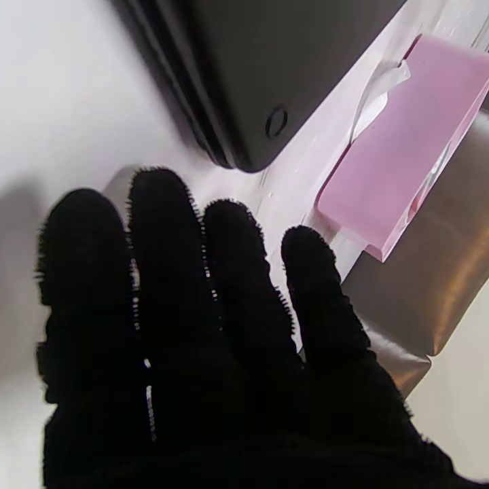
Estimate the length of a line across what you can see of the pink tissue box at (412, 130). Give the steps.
Actual size: about 15.7 cm
Endpoints: (347, 235), (464, 48)
Size in the image = sqrt((464 - 347)^2 + (235 - 48)^2) = 221 px
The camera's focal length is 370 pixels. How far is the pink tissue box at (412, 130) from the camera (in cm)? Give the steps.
Depth = focal length * actual size / size in the image = 370 * 15.7 / 221 = 26.3 cm
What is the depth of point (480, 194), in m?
0.580
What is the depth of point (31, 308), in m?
0.117
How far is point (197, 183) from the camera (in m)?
0.153
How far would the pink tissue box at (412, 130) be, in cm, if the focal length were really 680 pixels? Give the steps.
Depth = focal length * actual size / size in the image = 680 * 15.7 / 221 = 48.3 cm
